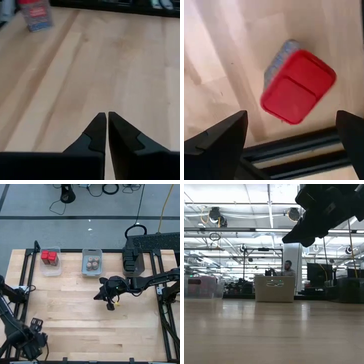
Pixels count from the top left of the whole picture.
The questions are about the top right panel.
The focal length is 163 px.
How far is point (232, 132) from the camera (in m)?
0.08
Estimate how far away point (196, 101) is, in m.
0.23
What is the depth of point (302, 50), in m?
0.13
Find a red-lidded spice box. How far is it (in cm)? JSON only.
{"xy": [297, 87], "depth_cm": 14.1}
